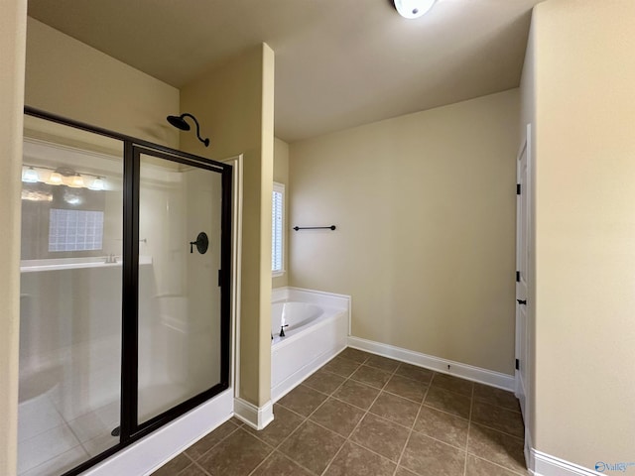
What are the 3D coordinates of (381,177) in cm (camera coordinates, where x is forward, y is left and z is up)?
(282, -70, 67)

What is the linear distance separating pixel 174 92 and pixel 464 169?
9.04 ft

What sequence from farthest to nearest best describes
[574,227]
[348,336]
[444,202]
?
[348,336] → [444,202] → [574,227]

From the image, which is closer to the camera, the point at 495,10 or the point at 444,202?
the point at 495,10

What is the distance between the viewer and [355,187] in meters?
3.00

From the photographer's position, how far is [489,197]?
2.28 m

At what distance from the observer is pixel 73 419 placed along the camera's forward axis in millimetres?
1575

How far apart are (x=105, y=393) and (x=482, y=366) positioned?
289 centimetres

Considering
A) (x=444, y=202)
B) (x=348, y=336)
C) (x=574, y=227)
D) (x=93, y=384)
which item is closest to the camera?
(x=574, y=227)

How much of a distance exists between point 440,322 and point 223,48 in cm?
292

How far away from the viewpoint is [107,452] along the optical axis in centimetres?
133

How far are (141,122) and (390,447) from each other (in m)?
3.01

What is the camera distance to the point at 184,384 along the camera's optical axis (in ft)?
6.08

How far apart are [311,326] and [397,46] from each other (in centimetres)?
236

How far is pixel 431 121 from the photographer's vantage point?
255 cm

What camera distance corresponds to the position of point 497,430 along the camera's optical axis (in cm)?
173

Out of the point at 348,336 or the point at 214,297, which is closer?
the point at 214,297

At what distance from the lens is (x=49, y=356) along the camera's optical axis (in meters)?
1.60

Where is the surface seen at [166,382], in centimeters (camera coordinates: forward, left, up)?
(180, 106, -101)

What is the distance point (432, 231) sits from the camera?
254 cm

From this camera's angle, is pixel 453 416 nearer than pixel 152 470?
No

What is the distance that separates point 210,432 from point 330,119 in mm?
2941

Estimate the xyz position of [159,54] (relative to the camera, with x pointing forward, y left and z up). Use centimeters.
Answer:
(189, 116, 135)
